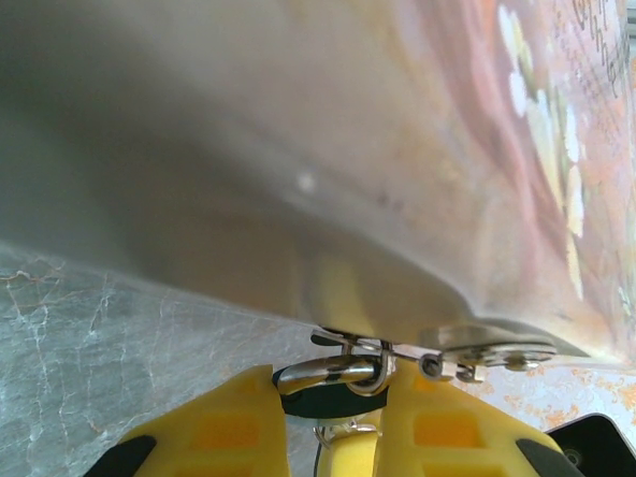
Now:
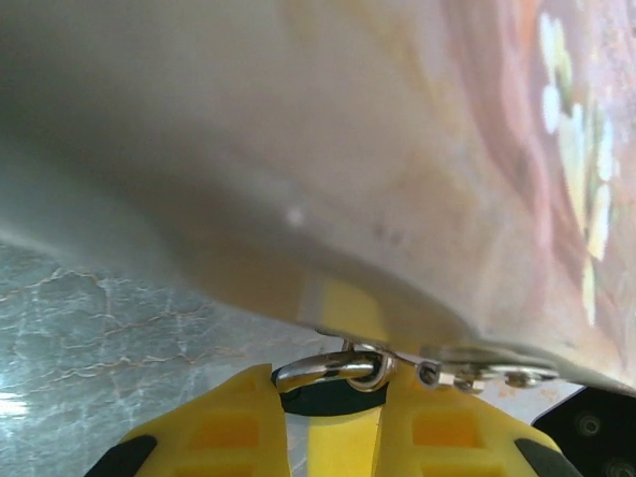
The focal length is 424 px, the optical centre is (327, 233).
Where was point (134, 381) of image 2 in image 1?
[37, 298]
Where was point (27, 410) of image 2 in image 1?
out of view
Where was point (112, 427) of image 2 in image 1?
[14, 344]
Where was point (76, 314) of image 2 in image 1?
out of view
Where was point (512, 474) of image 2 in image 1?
on the gripper
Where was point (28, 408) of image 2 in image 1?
out of view
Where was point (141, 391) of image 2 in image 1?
[46, 309]
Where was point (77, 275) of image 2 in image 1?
out of view
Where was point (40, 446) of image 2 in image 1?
out of view
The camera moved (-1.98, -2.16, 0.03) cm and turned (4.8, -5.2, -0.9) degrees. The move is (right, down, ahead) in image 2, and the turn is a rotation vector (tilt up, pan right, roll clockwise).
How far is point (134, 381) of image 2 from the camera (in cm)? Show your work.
Same point in image 1: (37, 298)
Lens distortion: small
With the camera's turn undone = (37, 298) rotated by (-4.8, 5.2, 0.9) degrees = (85, 326)
Disparity in y = 326 − 381 = -55 px
Pixels from centre = 326 − 233 = 93 px
Depth = (focal length × move down − pixels from centre × move ahead) ÷ disparity = (424 × (-2.16) − 93 × 0.03) ÷ (-55) = (-915.84 − 2.79) ÷ (-55) = -918.63 ÷ (-55) = 16.7 cm
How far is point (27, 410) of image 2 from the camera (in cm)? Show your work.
Same point in image 1: out of view, so can't triangulate
Depth by eye ≈ 13.5 cm
